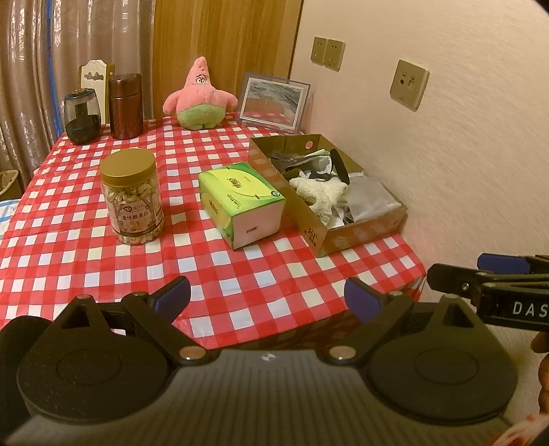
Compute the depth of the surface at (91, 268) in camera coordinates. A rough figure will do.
0.34 m
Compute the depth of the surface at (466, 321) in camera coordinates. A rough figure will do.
0.06 m
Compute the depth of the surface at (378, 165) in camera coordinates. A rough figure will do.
0.55 m
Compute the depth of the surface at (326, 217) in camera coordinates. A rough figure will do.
0.43 m
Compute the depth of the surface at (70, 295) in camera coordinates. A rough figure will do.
0.29 m
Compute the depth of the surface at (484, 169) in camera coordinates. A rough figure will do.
0.30 m
